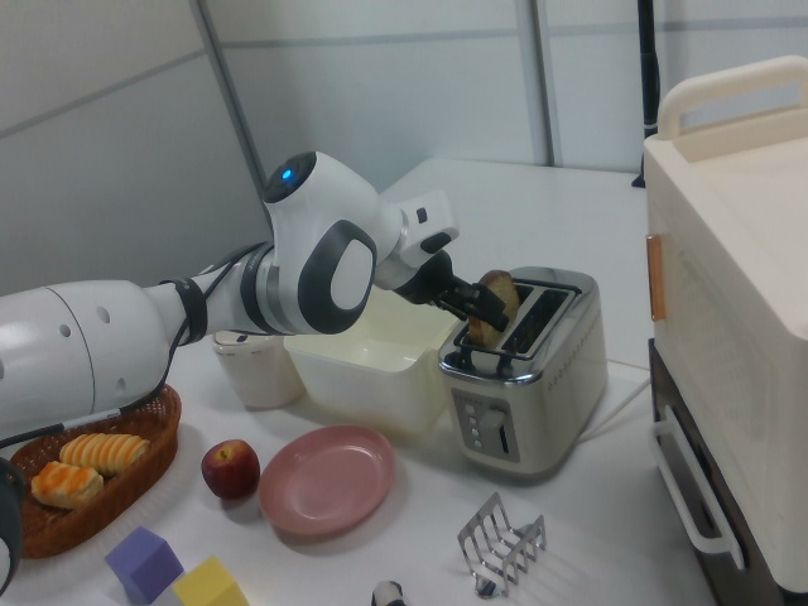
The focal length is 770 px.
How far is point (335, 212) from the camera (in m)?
0.75
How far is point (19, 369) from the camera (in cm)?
52.8
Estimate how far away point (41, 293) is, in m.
0.57
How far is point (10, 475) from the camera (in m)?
0.52
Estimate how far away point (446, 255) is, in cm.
88.8
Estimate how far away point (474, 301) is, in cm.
87.4
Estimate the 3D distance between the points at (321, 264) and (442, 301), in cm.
22.3
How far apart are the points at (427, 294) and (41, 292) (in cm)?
42.4
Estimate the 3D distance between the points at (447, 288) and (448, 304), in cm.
3.5
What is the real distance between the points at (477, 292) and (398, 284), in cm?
9.6
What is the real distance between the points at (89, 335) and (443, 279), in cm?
42.1
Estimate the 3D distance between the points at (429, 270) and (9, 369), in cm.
45.6
